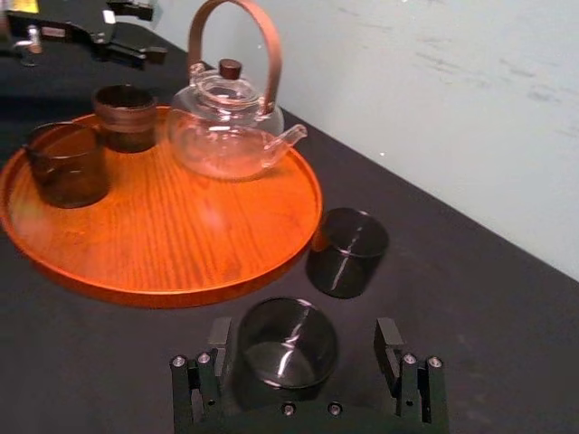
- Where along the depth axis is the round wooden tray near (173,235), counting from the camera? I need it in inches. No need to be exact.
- 14 in
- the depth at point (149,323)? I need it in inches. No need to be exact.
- 11 in
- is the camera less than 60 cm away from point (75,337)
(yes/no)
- yes
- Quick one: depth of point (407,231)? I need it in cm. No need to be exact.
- 43 cm
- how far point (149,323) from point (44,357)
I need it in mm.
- 69 mm
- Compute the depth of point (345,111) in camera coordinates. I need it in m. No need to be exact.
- 0.57 m
